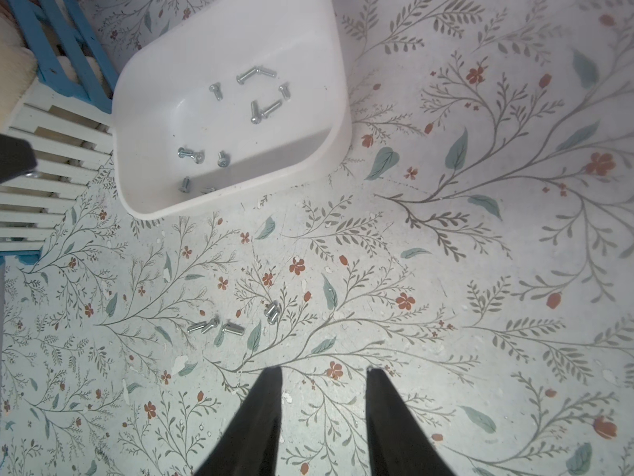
Operator: distance from camera to the spot at (601, 84)? Use mm.
Robot: 184 millimetres.
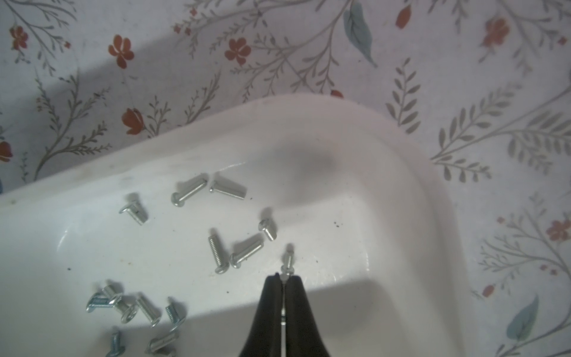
Operator: distance from camera to the spot at (512, 104)? Use mm.
Robot: 110 millimetres.
